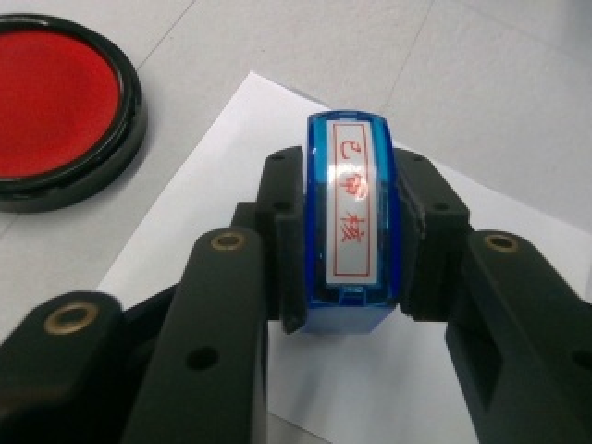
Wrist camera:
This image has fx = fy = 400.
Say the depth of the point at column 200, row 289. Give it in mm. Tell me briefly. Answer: It's roughly 66 mm from the lens.
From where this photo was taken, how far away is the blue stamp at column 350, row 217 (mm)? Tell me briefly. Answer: 94 mm from the camera.
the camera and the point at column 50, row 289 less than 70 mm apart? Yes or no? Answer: no
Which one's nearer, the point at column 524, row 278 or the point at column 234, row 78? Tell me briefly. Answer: The point at column 524, row 278 is in front.
